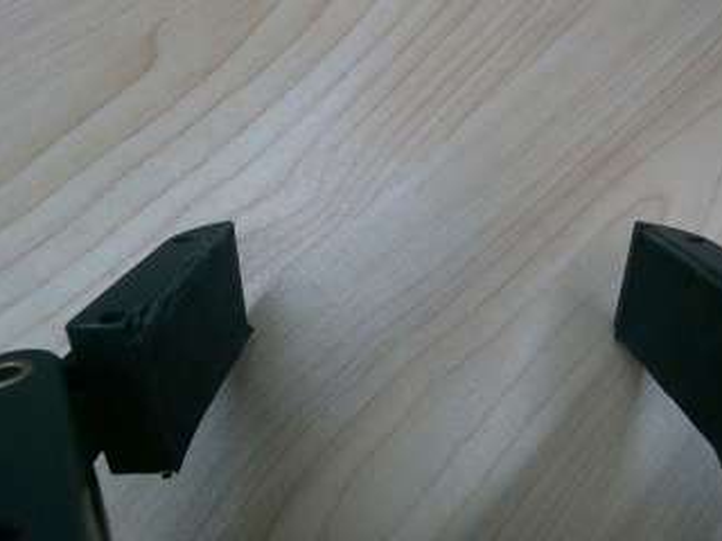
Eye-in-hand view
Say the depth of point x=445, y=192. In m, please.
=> 0.117 meters
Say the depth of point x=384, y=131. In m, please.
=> 0.125 meters
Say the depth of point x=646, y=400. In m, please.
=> 0.096 meters
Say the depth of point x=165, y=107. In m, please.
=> 0.131 meters
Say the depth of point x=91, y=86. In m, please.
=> 0.135 meters
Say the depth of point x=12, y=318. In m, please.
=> 0.112 meters
